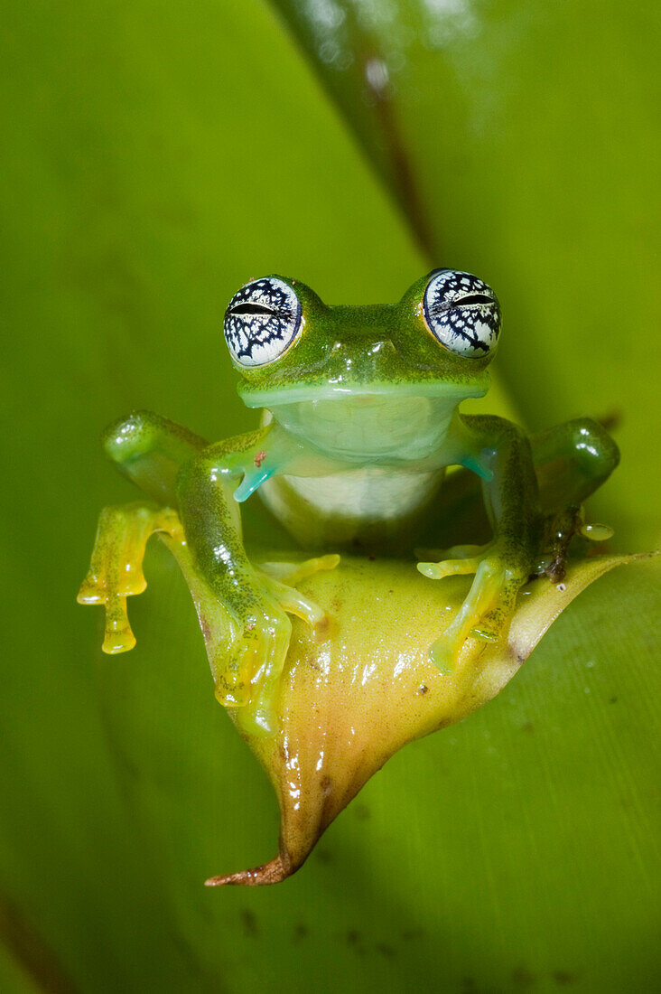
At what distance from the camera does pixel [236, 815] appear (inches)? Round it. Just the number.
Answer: 2
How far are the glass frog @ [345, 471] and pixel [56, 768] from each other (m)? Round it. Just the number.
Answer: 0.02
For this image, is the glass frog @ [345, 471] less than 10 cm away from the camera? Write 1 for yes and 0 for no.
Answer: 1
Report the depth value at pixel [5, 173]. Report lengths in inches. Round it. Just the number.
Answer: 2
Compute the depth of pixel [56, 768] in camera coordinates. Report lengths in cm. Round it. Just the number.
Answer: 6
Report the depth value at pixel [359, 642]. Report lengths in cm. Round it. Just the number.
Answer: 5
